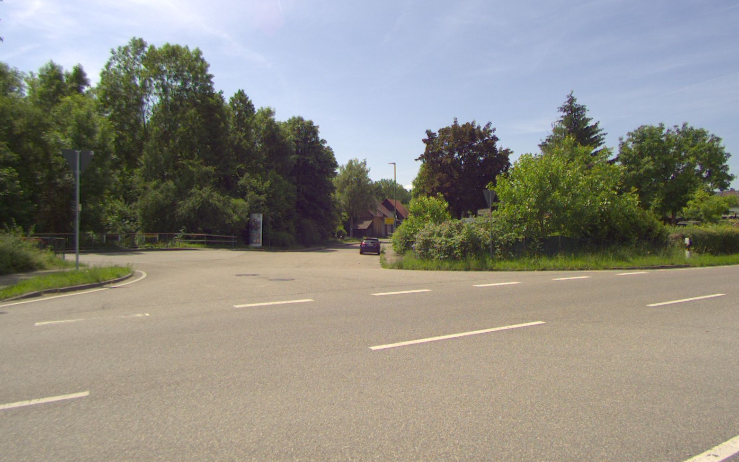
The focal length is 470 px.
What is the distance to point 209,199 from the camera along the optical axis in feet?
123

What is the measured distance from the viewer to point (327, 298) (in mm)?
9126

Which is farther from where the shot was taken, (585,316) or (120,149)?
(120,149)

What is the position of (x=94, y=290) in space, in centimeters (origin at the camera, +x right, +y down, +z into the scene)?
(-588, 122, 981)

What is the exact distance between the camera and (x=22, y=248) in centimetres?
1685

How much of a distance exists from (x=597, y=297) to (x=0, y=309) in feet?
34.3

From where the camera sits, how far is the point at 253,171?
43472 millimetres

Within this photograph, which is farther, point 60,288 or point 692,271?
point 692,271

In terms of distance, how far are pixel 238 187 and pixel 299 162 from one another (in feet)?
56.4

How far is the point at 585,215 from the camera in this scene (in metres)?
20.1

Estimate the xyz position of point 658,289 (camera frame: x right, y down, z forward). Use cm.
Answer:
(611, 119, 1010)

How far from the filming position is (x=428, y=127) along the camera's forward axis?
50299mm

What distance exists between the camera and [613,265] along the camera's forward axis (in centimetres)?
1667

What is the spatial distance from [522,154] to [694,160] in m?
54.8

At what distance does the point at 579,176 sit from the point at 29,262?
70.7ft

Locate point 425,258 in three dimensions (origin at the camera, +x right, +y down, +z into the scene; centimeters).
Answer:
(240, 111, 2022)

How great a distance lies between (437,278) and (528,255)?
7.48m

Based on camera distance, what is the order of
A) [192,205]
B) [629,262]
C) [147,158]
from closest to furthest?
[629,262]
[192,205]
[147,158]

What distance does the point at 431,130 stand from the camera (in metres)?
50.9

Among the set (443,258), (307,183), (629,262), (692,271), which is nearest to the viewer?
(692,271)

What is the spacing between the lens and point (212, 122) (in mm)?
44275

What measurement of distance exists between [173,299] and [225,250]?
23.0 m

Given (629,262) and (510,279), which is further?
(629,262)
